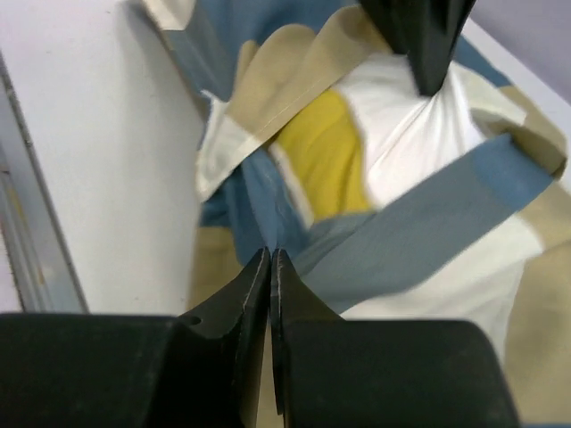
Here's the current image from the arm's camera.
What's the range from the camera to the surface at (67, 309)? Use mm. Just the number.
284
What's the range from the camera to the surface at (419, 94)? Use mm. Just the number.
219
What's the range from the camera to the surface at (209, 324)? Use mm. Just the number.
72
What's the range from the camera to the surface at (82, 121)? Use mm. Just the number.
376
